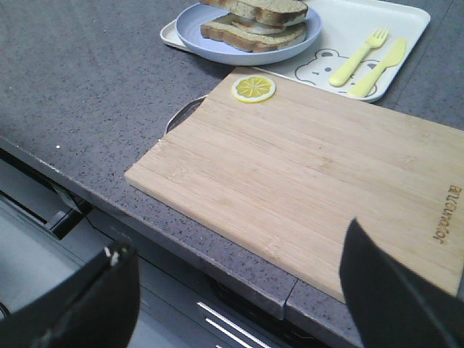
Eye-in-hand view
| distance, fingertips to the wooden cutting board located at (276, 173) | 27.0 centimeters |
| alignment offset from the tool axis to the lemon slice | 2.3 centimeters right, 0.0 centimeters up |
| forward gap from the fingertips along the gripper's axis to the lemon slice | 38.2 centimeters |
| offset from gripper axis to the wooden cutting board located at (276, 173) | 4.5 centimeters right, 7.1 centimeters down |
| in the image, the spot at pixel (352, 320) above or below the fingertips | below |
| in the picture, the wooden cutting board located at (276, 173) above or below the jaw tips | above |
